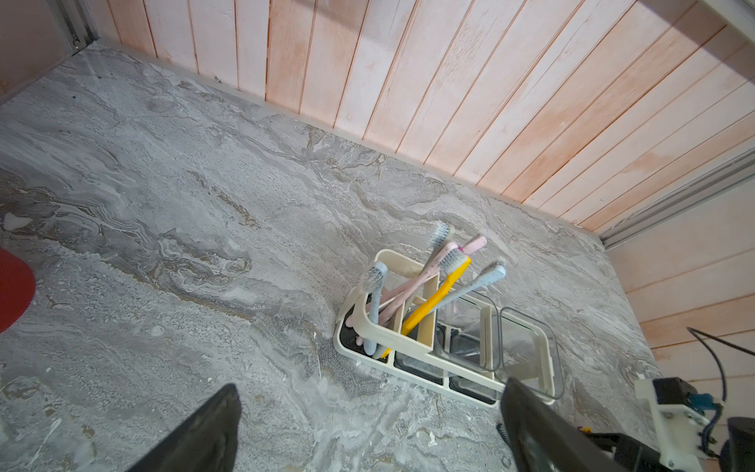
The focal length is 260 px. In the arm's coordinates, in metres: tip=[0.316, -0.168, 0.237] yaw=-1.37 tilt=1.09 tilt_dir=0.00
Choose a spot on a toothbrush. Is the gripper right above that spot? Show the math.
Toothbrush: at (494, 272)
Going straight down, the gripper lands at: (292, 416)
Error right in the image ≈ 0.115 m
Error up in the image ≈ 0.082 m
Image right, in the arm's axes = (cos(yaw), sin(yaw)) = (cos(-1.37), sin(-1.37)) = (0.199, -0.980)
Image up, in the arm's axes = (-sin(yaw), cos(yaw)) = (0.980, 0.199)
Move = error right · image right + error up · image up = 0.115 · (0.199, -0.980) + 0.082 · (0.980, 0.199) = (0.103, -0.096) m
Goal = tip + move = (0.316, -0.168) + (0.103, -0.096) = (0.419, -0.264) m
Length of the move = √(0.103² + (-0.096)²) = 0.141 m
Lined up (within 0.02 m)? 0.141 ≥ 0.02, so no
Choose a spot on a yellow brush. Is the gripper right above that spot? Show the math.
Yellow brush: at (454, 261)
Going straight down, the gripper lands at: (292, 416)
Error right in the image ≈ 0.080 m
Error up in the image ≈ 0.085 m
Image right, in the arm's axes = (cos(yaw), sin(yaw)) = (cos(-1.37), sin(-1.37)) = (0.199, -0.980)
Image up, in the arm's axes = (-sin(yaw), cos(yaw)) = (0.980, 0.199)
Move = error right · image right + error up · image up = 0.080 · (0.199, -0.980) + 0.085 · (0.980, 0.199) = (0.099, -0.061) m
Goal = tip + move = (0.316, -0.168) + (0.099, -0.061) = (0.415, -0.229) m
Length of the move = √(0.099² + (-0.061)²) = 0.116 m
Lined up (within 0.02 m)? 0.116 ≥ 0.02, so no
